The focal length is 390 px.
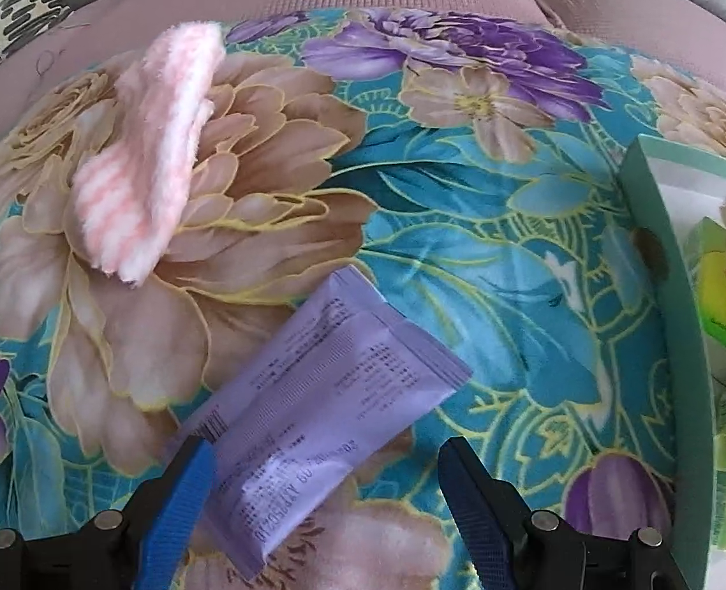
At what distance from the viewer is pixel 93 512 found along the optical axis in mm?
118

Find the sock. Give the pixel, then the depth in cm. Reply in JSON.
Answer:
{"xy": [149, 148], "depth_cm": 17.0}

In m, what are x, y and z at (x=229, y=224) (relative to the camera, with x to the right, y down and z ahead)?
(-0.061, -0.034, 0.172)

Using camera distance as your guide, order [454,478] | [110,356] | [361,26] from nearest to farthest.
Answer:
[454,478] < [110,356] < [361,26]

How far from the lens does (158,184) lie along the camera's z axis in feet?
0.540

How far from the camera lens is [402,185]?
0.566ft

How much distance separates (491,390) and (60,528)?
0.195 m

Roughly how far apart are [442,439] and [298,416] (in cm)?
4.9

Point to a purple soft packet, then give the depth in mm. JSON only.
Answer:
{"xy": [321, 397], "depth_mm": 119}

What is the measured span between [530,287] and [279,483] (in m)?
0.116

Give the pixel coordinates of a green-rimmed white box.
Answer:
(679, 347)

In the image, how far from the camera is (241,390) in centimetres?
12.9

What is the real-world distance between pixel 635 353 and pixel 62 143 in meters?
0.391

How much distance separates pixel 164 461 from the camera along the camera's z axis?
0.427ft

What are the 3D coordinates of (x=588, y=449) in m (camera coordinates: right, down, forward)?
(0.084, 0.053, 0.118)

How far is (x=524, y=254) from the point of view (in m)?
0.151

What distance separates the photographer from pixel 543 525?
68mm

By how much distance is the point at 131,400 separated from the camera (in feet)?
0.471

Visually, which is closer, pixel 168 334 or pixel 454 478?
pixel 454 478

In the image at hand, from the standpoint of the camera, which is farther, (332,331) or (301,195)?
(301,195)
